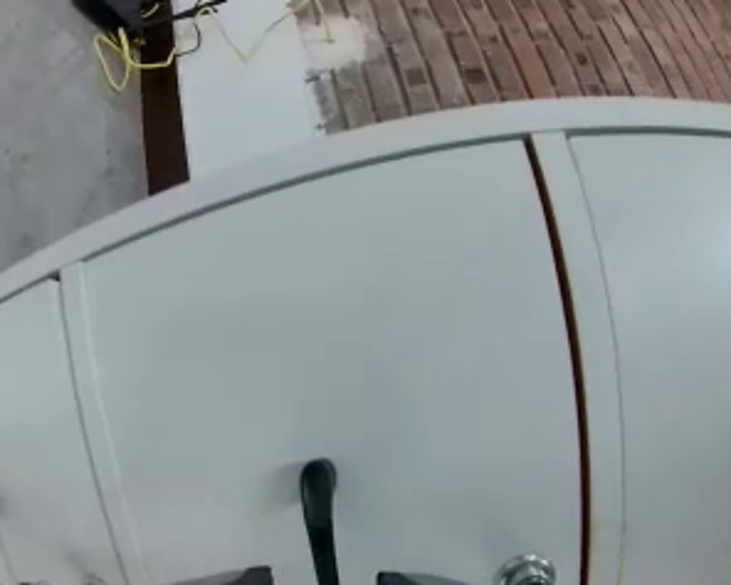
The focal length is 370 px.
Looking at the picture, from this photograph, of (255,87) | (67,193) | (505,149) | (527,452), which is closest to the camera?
(527,452)

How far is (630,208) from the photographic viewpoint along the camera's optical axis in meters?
0.133

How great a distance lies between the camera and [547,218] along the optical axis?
14.4 centimetres

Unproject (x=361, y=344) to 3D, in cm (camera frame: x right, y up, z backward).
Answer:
(-0.1, -1.8, -13.4)

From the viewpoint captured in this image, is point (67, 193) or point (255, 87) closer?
point (67, 193)

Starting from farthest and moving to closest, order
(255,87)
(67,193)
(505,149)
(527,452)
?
(255,87) → (67,193) → (505,149) → (527,452)

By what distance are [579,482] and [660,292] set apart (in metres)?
0.086

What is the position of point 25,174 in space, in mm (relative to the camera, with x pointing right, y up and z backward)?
(-470, 203, -423)

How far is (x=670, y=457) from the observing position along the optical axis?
124 millimetres

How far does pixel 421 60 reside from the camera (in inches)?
28.98

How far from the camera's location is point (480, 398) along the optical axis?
0.124 meters

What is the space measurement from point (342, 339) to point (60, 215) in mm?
588

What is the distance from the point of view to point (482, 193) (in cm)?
14.1

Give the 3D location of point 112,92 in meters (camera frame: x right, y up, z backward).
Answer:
(-0.488, 0.437, -0.655)

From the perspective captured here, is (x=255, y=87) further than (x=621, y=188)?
Yes

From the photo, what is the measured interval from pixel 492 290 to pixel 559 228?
4.1 cm

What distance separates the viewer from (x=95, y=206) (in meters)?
0.563

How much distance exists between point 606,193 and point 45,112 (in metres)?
0.720

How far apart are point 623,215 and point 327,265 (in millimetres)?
113

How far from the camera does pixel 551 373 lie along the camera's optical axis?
0.410ft

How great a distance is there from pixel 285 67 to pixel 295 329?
0.792 m

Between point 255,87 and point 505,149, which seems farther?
point 255,87

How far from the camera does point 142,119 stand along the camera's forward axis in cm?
73.7
